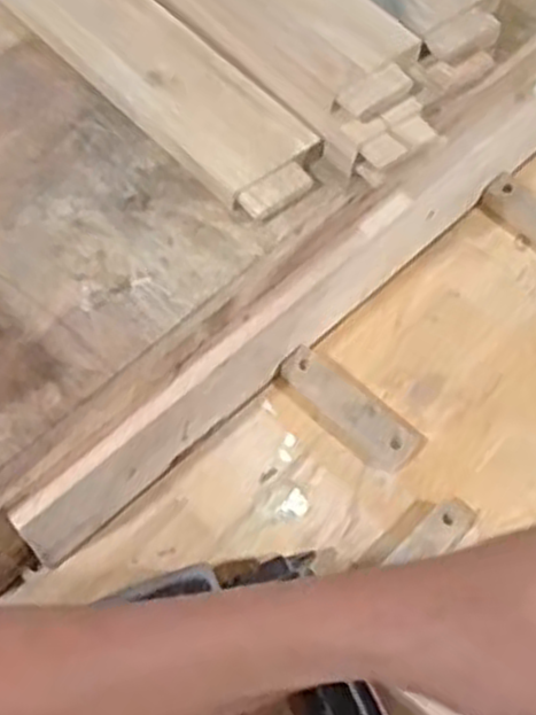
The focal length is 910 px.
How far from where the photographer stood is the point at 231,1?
594mm

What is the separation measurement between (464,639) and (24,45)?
516 mm

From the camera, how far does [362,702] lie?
0.566 metres

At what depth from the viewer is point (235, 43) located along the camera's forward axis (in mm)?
591

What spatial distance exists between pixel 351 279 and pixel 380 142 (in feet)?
0.416

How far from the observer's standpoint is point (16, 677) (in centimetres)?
35.4

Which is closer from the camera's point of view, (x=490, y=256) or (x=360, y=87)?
(x=360, y=87)

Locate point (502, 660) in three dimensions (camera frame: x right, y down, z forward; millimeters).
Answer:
(81, 105, 316)

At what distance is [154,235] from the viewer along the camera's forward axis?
1.884 feet

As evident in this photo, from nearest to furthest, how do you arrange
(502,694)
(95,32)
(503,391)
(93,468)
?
1. (502,694)
2. (93,468)
3. (95,32)
4. (503,391)

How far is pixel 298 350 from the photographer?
2.242 feet

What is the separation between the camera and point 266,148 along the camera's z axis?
0.581m

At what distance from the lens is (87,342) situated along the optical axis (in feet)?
1.761

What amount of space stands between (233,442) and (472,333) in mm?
208

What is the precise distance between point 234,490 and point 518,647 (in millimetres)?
354

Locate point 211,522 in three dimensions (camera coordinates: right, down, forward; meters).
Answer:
(-0.040, 0.116, 0.640)

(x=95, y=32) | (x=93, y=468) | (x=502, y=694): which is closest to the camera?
(x=502, y=694)

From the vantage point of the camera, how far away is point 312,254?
2.041ft

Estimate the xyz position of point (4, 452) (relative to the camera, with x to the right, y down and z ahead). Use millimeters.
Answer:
(-146, 53, 505)

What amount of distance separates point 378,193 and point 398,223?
2.7 centimetres

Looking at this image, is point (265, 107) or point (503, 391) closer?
point (265, 107)

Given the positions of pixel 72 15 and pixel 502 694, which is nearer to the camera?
pixel 502 694

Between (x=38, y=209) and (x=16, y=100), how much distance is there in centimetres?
9.2
